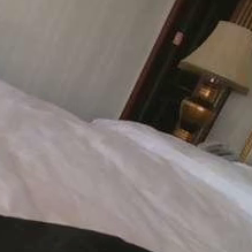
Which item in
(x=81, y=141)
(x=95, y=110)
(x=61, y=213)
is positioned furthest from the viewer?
(x=95, y=110)

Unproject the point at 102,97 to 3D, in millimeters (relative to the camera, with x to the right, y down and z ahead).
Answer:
(-206, -241, 3998)

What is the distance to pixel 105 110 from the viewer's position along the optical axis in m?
4.055

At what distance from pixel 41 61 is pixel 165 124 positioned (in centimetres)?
120.2

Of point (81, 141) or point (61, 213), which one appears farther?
point (81, 141)

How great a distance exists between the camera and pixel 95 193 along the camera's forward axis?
71.0cm

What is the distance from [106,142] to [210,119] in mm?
1758

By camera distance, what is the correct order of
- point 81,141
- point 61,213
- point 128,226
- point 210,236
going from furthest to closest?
point 81,141 > point 210,236 > point 128,226 > point 61,213

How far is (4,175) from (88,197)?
0.156 meters

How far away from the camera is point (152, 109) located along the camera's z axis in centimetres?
405.2

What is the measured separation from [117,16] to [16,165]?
3.351 m

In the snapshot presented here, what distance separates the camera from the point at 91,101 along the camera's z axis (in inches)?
155.92

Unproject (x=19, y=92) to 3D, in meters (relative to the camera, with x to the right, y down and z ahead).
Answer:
(-0.343, -0.108, 1.454)

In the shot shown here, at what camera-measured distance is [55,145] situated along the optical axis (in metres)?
0.904

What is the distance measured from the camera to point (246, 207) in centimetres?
120.3

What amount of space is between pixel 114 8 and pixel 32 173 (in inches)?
131.57

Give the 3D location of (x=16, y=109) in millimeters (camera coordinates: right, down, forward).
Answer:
(-263, -40, 1086)

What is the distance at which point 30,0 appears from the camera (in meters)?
3.529

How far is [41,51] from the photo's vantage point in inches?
144.29

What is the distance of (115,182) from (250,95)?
2.202 m

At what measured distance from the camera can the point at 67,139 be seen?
1017 mm

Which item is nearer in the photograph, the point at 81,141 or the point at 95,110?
the point at 81,141
